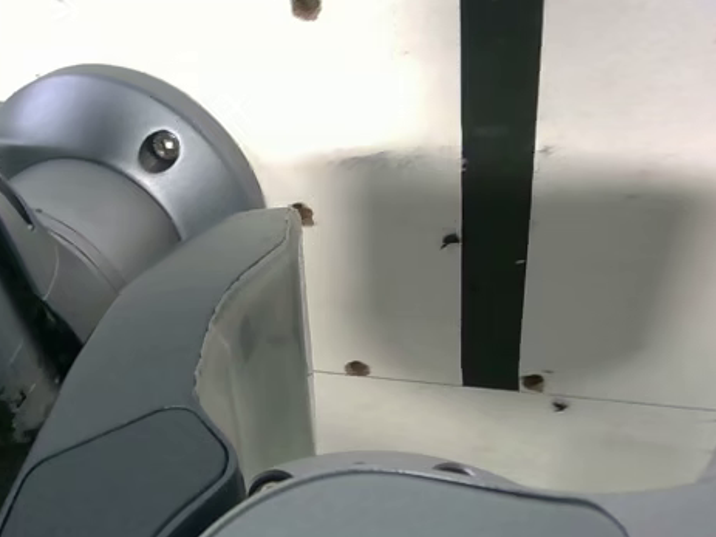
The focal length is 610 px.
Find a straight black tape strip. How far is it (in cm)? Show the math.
Location: (500, 161)
Endpoints: (463, 157), (534, 161)
Size in pixels = sqrt((534 - 463)**2 + (161 - 157)**2) = 71 px
True size ~ 2.0 cm
Depth = focal length * true size / size in pixels = 610 * 2.0 / 71 = 17.2 cm
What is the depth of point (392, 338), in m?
0.223
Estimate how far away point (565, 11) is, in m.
0.147
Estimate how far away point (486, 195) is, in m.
0.181
